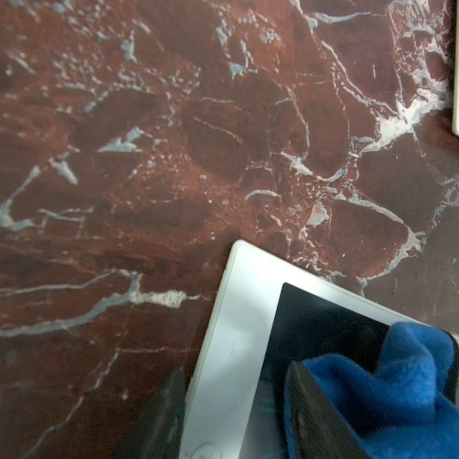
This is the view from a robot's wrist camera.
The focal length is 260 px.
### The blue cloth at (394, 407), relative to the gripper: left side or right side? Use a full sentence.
The blue cloth at (394, 407) lies to the gripper's right.

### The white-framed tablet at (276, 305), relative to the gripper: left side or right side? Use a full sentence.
The white-framed tablet at (276, 305) lies to the gripper's right.

